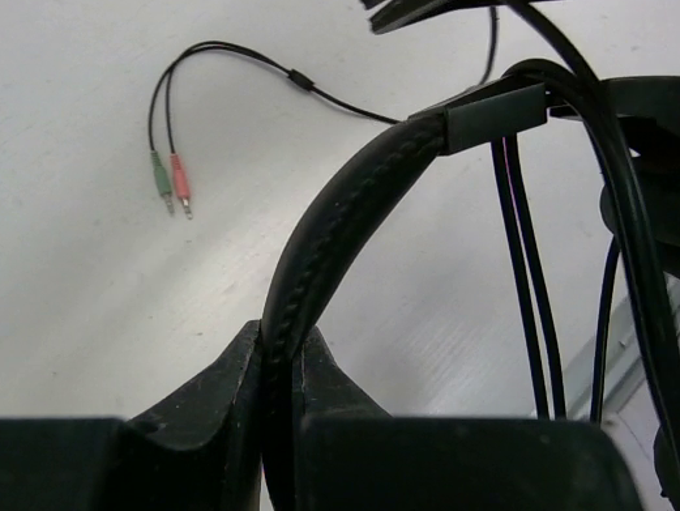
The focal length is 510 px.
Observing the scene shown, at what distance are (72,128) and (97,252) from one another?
9.3cm

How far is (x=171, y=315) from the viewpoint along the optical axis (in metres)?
0.335

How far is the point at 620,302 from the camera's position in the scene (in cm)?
40.3

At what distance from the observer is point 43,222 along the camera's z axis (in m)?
0.331

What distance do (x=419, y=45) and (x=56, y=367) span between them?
361 millimetres

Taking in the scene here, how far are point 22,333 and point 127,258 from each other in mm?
81

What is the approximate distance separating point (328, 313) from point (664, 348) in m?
0.252

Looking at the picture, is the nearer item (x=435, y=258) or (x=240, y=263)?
(x=240, y=263)

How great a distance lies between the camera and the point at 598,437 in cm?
3.5

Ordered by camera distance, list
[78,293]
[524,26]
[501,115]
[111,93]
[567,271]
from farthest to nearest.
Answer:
[524,26]
[567,271]
[111,93]
[78,293]
[501,115]

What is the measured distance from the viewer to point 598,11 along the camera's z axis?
0.467m

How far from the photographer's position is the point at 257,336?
126 millimetres

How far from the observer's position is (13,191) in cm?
33.2

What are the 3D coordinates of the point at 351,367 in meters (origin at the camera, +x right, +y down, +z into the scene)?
(0.008, 0.077, 0.352)

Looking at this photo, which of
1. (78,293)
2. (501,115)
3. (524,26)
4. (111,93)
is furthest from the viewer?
(524,26)

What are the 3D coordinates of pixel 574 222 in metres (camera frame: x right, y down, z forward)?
(0.183, -0.025, 0.414)

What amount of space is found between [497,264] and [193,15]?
0.298 metres

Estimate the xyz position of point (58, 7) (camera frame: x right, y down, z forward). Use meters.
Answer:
(-0.209, -0.184, 0.369)

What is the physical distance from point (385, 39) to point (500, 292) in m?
0.218

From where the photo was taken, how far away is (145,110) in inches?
14.35

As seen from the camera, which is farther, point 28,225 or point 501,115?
point 28,225

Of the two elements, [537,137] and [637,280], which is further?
[537,137]

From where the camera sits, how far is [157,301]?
1.100ft
